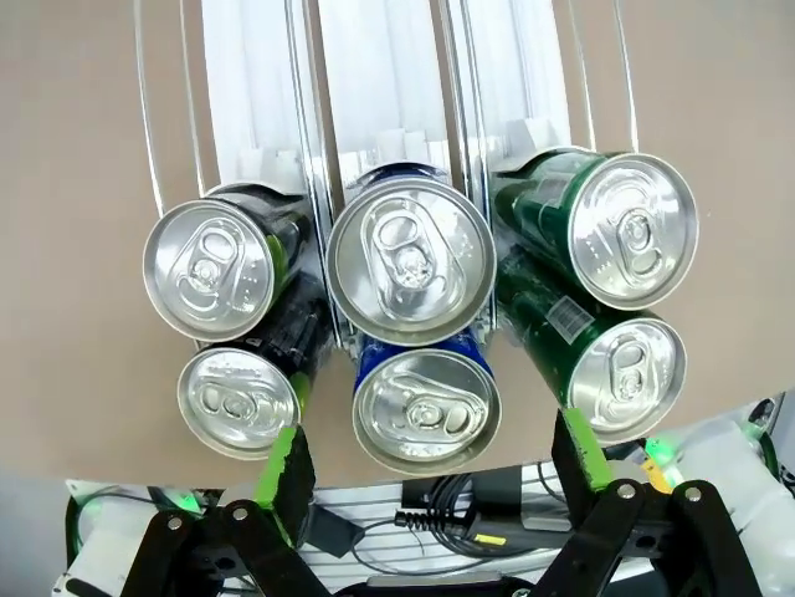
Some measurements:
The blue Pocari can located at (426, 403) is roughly 0.05 m across.
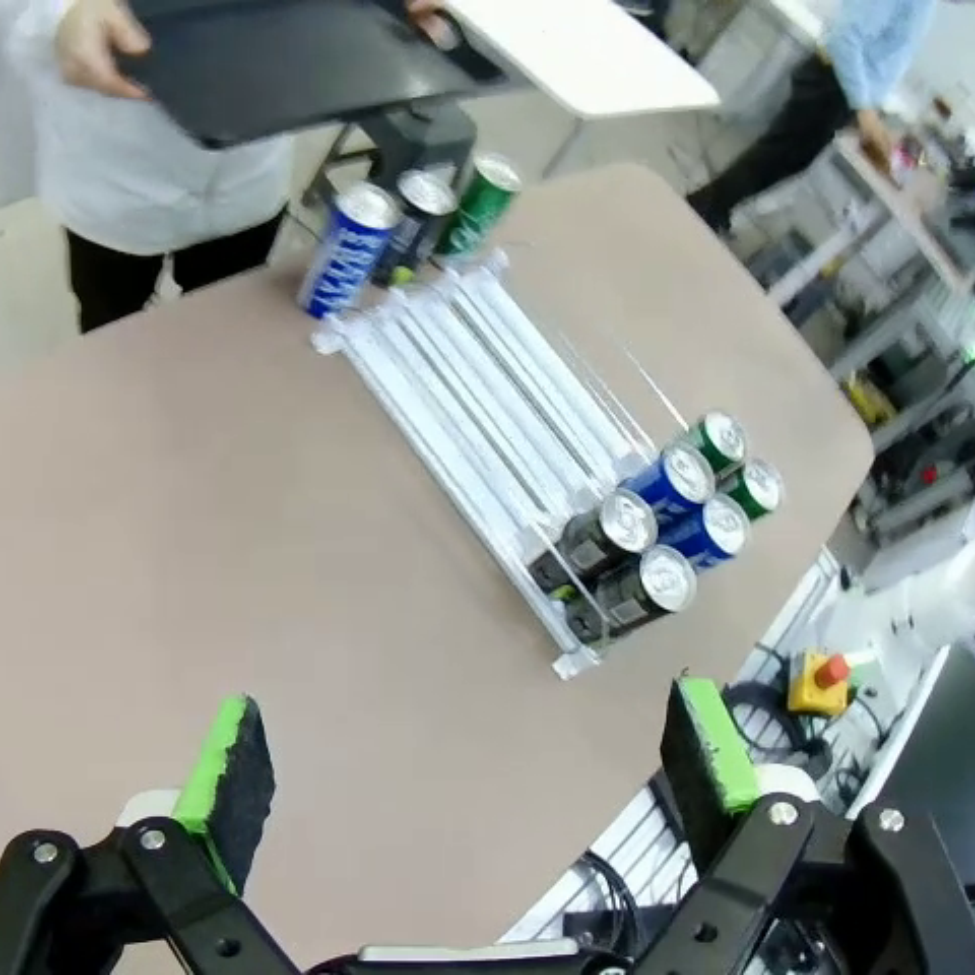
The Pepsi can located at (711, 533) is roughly 0.05 m across.
